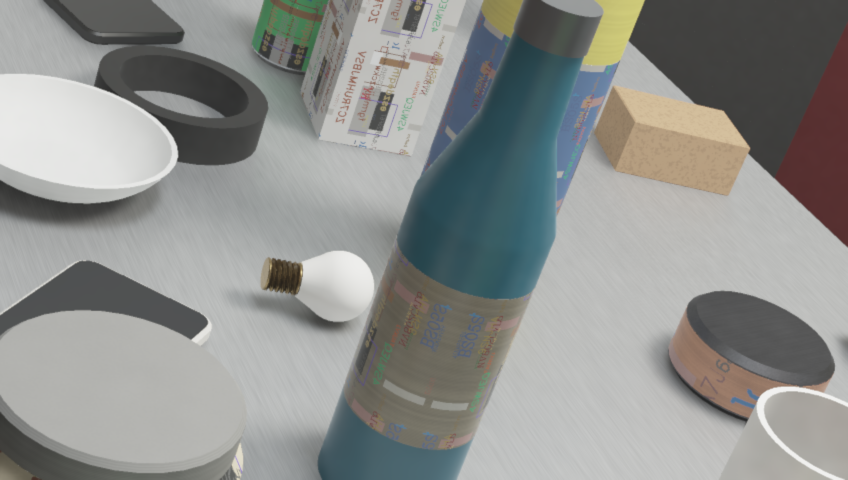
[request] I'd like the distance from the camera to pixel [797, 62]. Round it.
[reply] 455 centimetres
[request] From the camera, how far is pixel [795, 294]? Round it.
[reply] 102 centimetres
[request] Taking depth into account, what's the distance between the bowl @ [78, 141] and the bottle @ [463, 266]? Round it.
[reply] 33 centimetres
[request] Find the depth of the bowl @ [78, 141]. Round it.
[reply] 89 centimetres
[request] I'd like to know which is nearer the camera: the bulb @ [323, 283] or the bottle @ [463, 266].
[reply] The bottle
